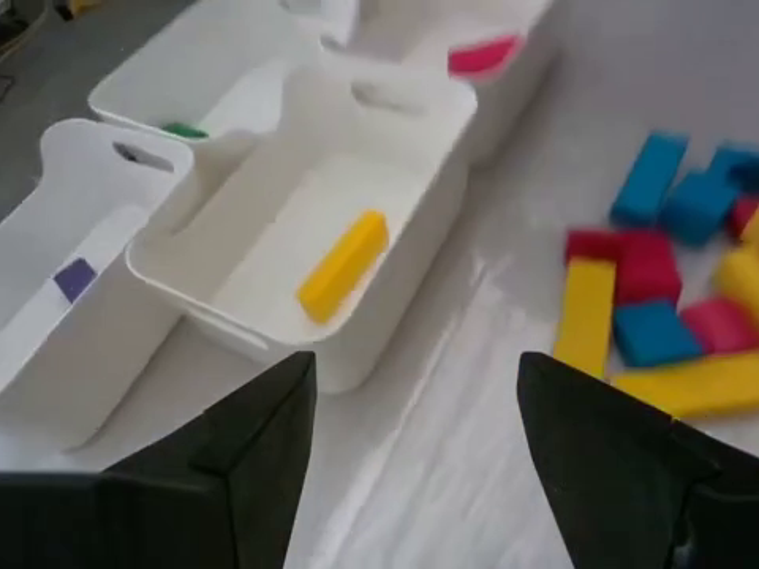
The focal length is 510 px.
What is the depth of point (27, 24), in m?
2.744
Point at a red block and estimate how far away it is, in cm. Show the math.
Position in the image: (718, 321)
Opposite edges: (704, 301), (738, 351)
Size in pixels = √((738 − 704)² + (351 − 301)²) = 60 px
Actual size ≈ 2.9 cm
Distance from the camera = focal length × actual size ÷ size in pixels = 510 × 2.9 ÷ 60 = 24.6 cm
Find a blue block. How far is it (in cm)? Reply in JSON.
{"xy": [655, 168], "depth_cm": 33.0}
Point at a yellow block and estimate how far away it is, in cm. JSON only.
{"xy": [581, 345], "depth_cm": 27.4}
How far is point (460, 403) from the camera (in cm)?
28.6
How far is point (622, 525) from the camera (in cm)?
6.8
